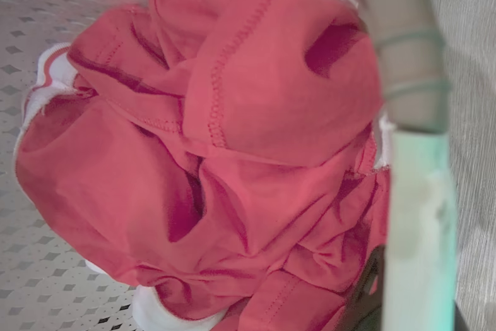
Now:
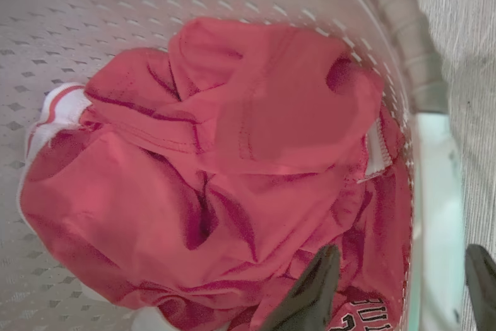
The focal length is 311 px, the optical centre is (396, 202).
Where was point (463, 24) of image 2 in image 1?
out of view
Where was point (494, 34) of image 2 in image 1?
out of view
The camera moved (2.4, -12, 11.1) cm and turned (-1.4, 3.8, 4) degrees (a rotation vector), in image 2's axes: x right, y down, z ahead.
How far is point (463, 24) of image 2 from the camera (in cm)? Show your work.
Same point in image 1: out of view, so can't triangulate
Depth by eye ≈ 22.2 cm
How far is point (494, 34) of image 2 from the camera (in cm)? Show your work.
Same point in image 1: out of view, so can't triangulate
Depth by eye ≈ 22.0 cm
